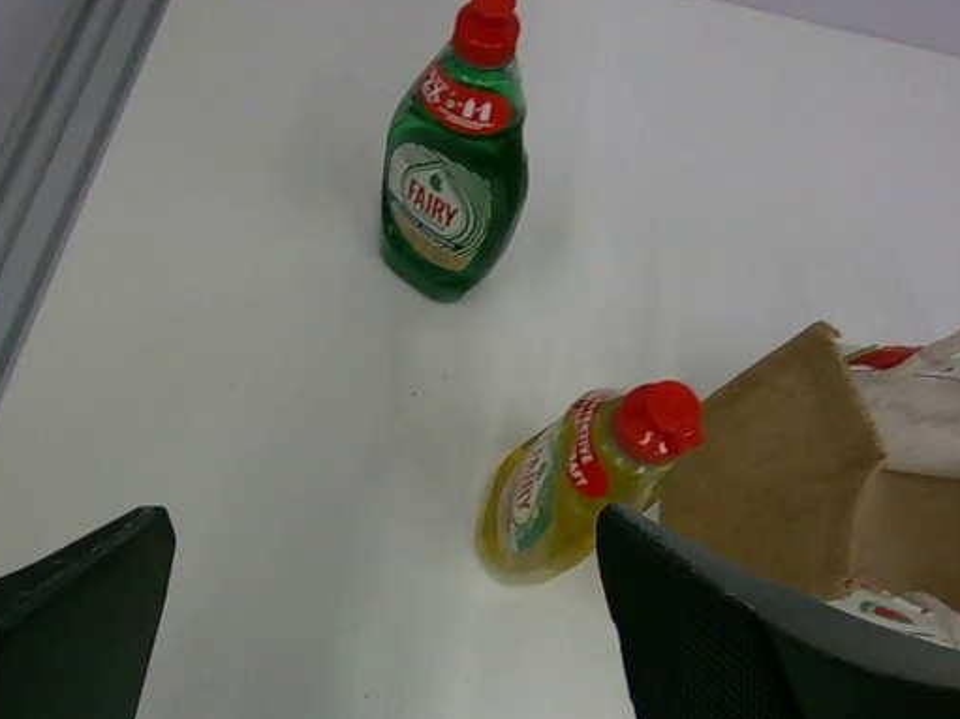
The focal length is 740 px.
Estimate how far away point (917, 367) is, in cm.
34.5
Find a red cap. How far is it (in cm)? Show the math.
Position in the image: (487, 23)
Edges: (457, 25), (519, 25)
Size in pixels = 519 - 457 = 62 px
Physical size: about 2.8 cm
Depth = focal length * physical size / size in pixels = 740 * 2.8 / 62 = 33.4 cm
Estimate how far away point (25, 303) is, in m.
0.492
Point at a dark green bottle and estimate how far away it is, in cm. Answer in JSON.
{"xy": [453, 183], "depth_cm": 40.0}
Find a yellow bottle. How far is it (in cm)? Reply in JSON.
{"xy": [609, 451], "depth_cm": 28.9}
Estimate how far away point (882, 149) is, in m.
0.576
